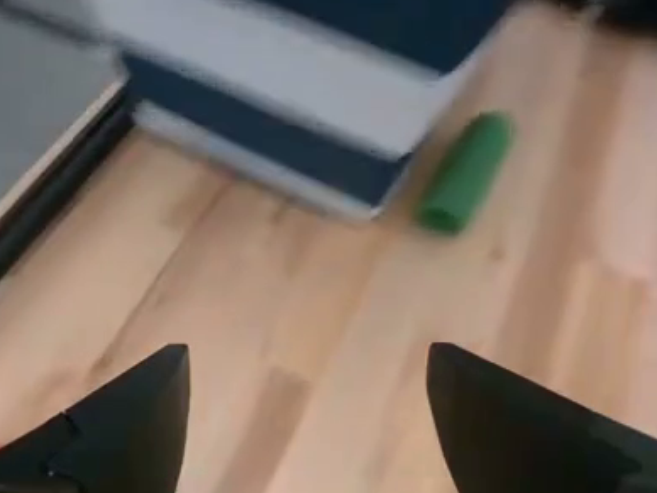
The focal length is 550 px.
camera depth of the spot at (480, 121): 45.3cm
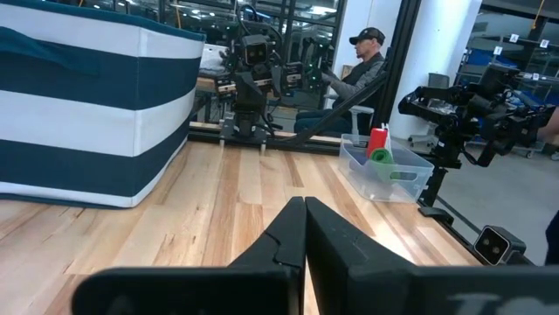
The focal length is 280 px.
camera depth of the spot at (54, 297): 26.7cm
